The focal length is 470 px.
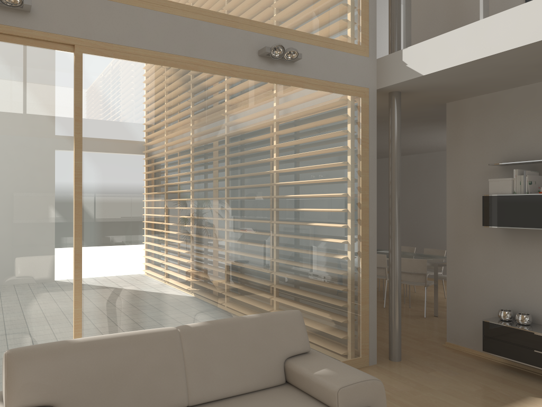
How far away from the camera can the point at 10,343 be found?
3.01 m

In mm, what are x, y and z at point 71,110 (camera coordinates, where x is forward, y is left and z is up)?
(3205, 1364, 634)

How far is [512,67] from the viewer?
3877 millimetres

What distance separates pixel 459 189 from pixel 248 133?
8.42ft

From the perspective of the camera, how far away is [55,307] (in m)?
3.15

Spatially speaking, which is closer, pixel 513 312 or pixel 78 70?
pixel 78 70

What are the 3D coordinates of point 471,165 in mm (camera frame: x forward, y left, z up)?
(4960, -2123, 400)

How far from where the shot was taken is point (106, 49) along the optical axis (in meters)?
3.30

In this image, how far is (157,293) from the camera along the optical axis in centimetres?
348

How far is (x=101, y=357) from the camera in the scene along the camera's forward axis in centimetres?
247

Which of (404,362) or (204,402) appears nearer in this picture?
(204,402)

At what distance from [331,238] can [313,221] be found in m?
0.26

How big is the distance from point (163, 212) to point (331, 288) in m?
1.73

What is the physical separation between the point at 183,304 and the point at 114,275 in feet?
1.92

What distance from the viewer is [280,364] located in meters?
2.96

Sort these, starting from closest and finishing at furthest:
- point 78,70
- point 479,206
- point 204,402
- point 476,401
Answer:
point 204,402 → point 78,70 → point 476,401 → point 479,206

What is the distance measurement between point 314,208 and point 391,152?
109 cm

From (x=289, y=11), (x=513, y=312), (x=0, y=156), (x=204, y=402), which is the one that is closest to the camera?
(x=204, y=402)

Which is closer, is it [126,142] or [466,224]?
[126,142]

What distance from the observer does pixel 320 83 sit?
4270 mm

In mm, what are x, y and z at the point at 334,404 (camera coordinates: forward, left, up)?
(2561, -348, -1096)

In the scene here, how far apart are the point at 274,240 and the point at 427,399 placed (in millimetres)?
1772

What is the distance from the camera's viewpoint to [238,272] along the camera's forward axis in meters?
3.84
